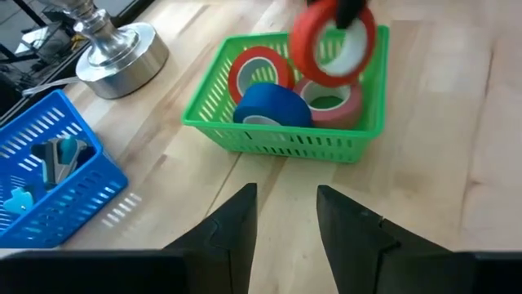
If the picture were mirrored horizontally, on which side of the red tape roll at pixel (259,57) would the pink tape roll at pixel (339,117) show up, left or right? Left
To have a horizontal scan of the image reach the red tape roll at pixel (259,57) before the pink tape roll at pixel (339,117), should it begin at the left or right edge? Left
